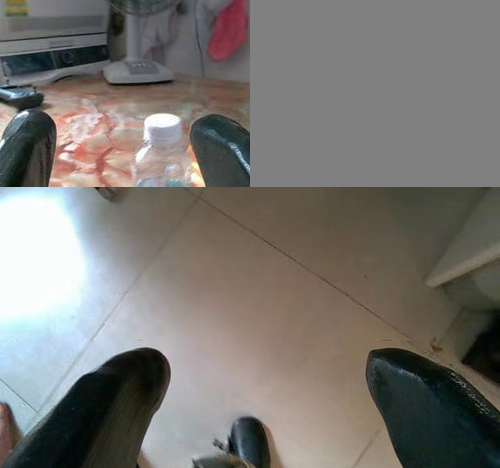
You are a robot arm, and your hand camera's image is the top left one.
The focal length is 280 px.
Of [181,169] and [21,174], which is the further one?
[181,169]

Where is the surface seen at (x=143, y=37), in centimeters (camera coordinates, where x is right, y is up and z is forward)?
(7.9, 24.0, 121.6)

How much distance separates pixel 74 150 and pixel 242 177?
411mm

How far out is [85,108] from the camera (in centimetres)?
67.6

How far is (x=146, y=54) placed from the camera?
48.61 inches

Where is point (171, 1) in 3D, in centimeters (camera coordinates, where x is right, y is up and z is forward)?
(14.6, 28.8, 89.3)

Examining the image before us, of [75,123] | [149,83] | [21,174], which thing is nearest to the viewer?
[21,174]

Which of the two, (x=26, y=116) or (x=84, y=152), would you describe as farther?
(x=84, y=152)

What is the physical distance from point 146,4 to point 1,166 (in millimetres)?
890

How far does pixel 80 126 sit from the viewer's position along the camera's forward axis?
1.835 feet

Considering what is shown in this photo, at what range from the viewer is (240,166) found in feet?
0.23

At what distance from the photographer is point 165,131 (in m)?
0.22

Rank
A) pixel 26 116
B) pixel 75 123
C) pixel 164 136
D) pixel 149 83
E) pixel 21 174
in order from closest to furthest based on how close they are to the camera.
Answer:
pixel 21 174 < pixel 26 116 < pixel 164 136 < pixel 75 123 < pixel 149 83

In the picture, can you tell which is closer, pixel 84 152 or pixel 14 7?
pixel 84 152

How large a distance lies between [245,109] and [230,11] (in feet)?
1.60

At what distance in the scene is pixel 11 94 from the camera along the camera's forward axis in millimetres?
689

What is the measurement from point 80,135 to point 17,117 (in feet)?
1.43

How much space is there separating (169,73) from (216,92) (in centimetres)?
17.5

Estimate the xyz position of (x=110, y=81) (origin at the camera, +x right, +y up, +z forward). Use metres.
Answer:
(-0.046, 0.036, 0.902)

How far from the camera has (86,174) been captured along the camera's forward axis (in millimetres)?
388

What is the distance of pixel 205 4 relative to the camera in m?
1.06

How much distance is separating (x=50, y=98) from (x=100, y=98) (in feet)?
0.47

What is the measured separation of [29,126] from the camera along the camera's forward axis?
0.08 meters
